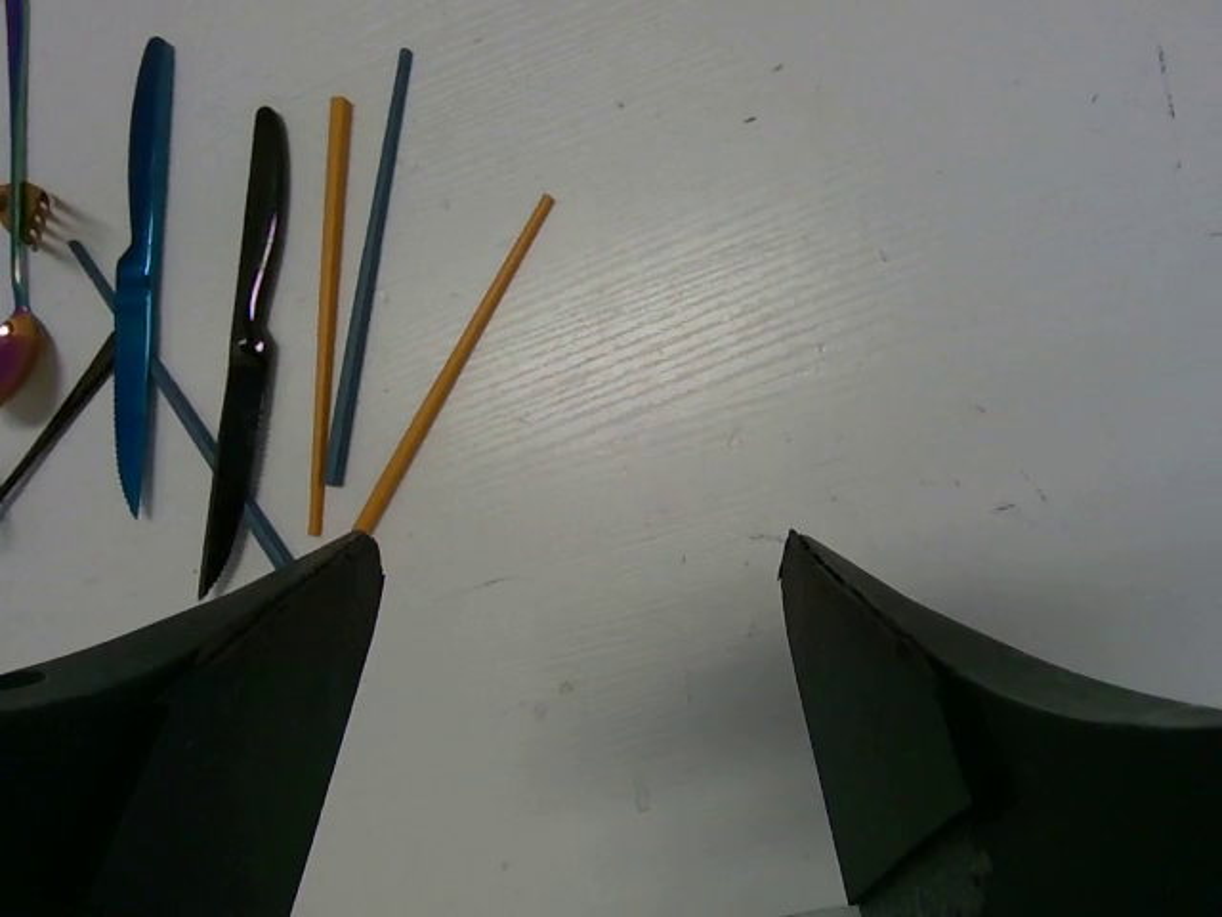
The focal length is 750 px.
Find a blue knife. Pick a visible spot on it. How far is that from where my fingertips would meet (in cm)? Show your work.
Where the fingertips would meet: pixel (579, 553), depth ~ 14.9 cm
Blue knife: pixel (138, 277), depth ~ 33.7 cm
Ahead = object depth - fingertip depth = 33.7 - 14.9 = 18.8 cm
Right of the fingertips ~ -20.9 cm
Down from the fingertips ~ -10.4 cm
Straight-line distance = sqrt(ahead**2 + right**2 + down**2) = sqrt(18.8**2 + (-20.9)**2 + (-10.4)**2) = 30.0 cm
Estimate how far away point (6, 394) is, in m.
0.335
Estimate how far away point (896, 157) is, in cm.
27.5
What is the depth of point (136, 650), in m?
0.087
